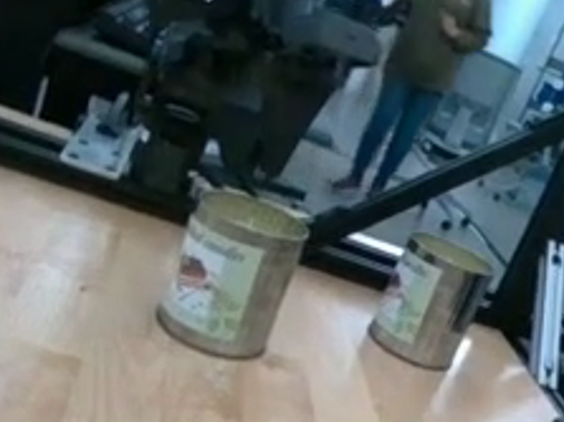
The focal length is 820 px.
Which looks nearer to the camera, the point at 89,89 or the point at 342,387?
the point at 342,387

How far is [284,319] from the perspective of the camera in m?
0.64

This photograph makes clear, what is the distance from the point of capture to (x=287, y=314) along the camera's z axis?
2.129 ft

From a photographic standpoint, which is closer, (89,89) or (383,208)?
(383,208)

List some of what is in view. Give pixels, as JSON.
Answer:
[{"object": "distant person", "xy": [438, 26]}]

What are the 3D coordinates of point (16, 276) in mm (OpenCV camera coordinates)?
(-164, 43, 548)

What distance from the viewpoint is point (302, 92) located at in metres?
0.55

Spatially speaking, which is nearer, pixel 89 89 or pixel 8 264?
pixel 8 264

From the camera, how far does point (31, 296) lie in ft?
1.73

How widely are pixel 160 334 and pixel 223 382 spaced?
5.9 cm

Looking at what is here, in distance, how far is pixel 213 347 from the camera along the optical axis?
0.54 m

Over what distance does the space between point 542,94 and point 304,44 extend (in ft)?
15.00

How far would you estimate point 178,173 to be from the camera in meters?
0.76

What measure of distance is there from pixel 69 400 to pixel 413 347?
0.972 feet

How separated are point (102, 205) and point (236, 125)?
192 mm

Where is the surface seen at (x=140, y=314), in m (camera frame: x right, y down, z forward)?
(-0.091, 0.070, 0.558)

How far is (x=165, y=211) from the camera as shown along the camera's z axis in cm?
76.0

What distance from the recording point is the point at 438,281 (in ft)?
2.06
